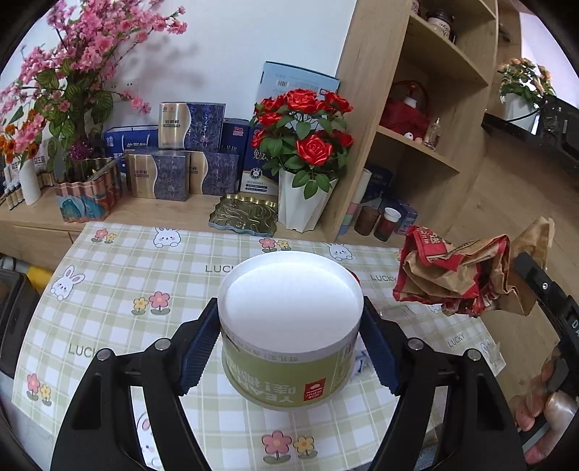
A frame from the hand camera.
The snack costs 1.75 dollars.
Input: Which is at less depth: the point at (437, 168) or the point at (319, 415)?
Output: point at (319, 415)
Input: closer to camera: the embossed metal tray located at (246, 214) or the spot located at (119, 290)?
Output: spot located at (119, 290)
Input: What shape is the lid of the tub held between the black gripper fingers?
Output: The lid is round.
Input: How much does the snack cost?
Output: The snack costs 1.75 dollars.
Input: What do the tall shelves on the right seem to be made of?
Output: Light-coloured wood
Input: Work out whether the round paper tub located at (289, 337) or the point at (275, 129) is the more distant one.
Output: point at (275, 129)
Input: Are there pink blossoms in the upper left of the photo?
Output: Yes, there are.
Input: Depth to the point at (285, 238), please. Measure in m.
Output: 0.655
